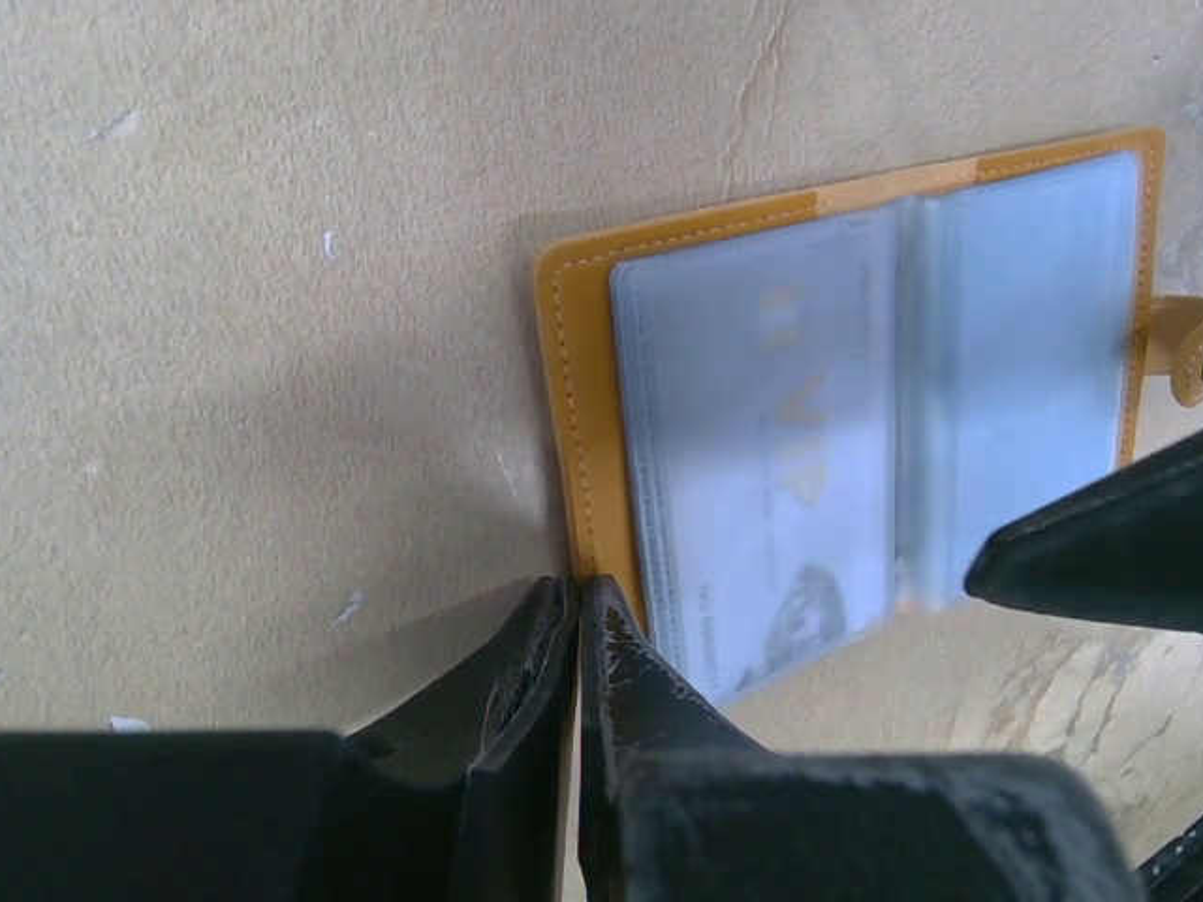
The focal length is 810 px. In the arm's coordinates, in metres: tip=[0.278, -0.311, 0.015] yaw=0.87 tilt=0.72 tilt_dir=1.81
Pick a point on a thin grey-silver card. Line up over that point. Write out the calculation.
Thin grey-silver card: pixel (754, 472)
Going straight down, the gripper lands at: (566, 583)
Gap right in the picture: about 0.036 m
Gap up in the picture: about 0.020 m
Picture right, in the arm's axes = (cos(yaw), sin(yaw)) = (cos(0.87), sin(0.87)) = (0.645, 0.764)
Picture up, in the arm's axes = (-sin(yaw), cos(yaw)) = (-0.764, 0.645)
Move = gap right * picture right + gap up * picture up = 0.036 * (0.645, 0.764) + 0.020 * (-0.764, 0.645) = (0.008, 0.040) m
Goal = tip + move = (0.278, -0.311) + (0.008, 0.040) = (0.286, -0.271) m
Length of the move = sqrt(0.008^2 + 0.040^2) = 0.041 m
Lined up already (within 0.02 m)? 0.041 >= 0.02, so no
